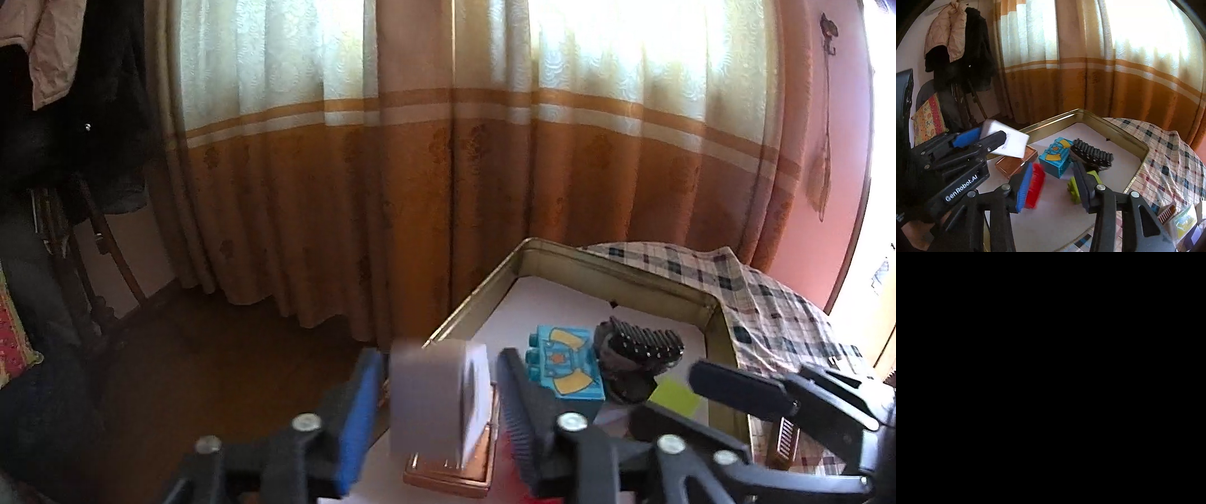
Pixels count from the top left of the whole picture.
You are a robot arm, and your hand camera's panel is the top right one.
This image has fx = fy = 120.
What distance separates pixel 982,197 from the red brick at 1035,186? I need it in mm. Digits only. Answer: 99
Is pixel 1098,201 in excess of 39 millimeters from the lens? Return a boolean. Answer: True
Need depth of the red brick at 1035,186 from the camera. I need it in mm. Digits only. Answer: 156
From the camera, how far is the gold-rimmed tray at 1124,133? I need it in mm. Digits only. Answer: 212
